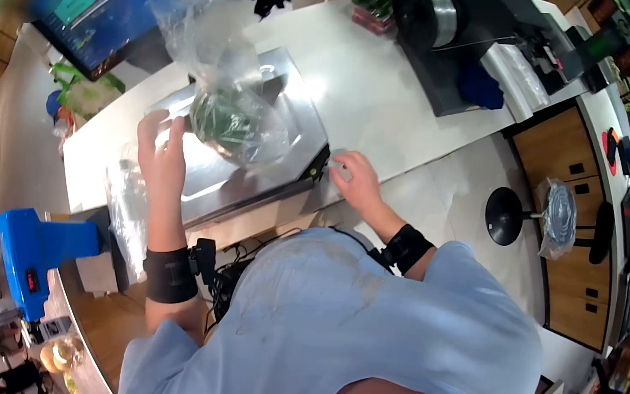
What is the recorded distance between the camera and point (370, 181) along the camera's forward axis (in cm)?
49.1

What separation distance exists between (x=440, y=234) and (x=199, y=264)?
1423 mm

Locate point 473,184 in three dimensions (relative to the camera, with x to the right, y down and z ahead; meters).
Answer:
(0.993, -0.093, 1.430)

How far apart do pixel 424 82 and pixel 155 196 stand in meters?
0.684

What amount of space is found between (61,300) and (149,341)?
24.73 inches

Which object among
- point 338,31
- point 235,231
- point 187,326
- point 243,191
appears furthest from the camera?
point 338,31

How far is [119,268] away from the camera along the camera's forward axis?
57.4 centimetres

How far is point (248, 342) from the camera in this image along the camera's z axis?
22.2cm

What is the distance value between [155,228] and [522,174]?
6.960 feet

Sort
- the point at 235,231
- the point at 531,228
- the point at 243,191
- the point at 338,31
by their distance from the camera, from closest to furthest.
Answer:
1. the point at 243,191
2. the point at 235,231
3. the point at 338,31
4. the point at 531,228

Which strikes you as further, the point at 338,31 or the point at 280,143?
the point at 338,31

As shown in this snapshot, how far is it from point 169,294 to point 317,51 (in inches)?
29.36

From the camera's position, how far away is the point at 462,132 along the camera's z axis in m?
0.650

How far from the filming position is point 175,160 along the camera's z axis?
11.72 inches

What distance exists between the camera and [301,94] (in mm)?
720

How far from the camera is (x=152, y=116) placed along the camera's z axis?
30.3 cm

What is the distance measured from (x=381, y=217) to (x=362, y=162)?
108mm

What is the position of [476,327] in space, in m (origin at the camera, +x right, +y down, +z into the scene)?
(0.153, 0.115, 0.189)

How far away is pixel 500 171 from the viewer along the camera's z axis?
4.710 feet

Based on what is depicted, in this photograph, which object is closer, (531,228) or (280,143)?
(280,143)

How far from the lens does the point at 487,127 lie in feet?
2.156

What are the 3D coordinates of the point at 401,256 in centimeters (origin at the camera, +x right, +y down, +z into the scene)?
(16.0, 10.5, 45.7)
